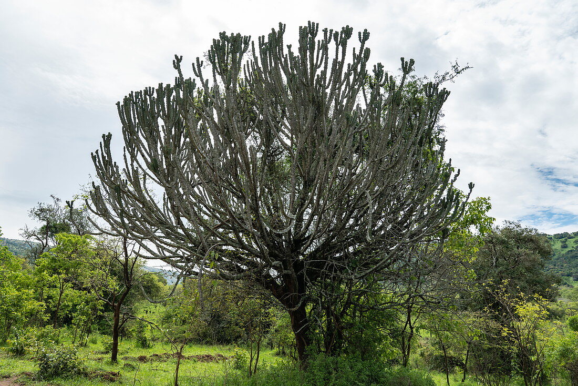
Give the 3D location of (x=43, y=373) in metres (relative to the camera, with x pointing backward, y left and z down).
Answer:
(-8.15, 6.39, 4.68)

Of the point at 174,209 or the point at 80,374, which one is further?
the point at 80,374

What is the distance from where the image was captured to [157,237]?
5.63m

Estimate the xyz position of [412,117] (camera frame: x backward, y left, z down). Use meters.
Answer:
(-7.18, -2.83, -1.73)

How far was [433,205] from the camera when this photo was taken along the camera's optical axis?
583 centimetres

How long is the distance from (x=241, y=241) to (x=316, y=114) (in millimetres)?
2438

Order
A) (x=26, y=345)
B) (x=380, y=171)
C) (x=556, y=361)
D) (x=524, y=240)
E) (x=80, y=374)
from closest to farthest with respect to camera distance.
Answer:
(x=380, y=171) → (x=80, y=374) → (x=26, y=345) → (x=556, y=361) → (x=524, y=240)

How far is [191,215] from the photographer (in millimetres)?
4691

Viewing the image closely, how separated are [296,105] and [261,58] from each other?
1509 mm

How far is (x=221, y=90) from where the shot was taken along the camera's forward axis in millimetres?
6133

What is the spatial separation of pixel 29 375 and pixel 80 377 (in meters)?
1.18

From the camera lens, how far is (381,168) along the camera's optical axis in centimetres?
511

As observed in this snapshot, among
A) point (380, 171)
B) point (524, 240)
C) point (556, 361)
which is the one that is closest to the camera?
point (380, 171)

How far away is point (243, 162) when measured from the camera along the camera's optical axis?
459 centimetres

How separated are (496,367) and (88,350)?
18909mm

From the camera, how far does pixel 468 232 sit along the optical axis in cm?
828

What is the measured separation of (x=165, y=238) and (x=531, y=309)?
39.5 feet

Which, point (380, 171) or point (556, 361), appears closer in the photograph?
point (380, 171)

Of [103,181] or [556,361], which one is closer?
[103,181]

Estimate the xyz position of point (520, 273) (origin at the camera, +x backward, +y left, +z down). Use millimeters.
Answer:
(-18188, -13468, 4683)

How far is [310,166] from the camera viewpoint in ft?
17.9

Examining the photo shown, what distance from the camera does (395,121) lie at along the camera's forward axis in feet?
20.1

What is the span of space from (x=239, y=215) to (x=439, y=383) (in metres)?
14.6
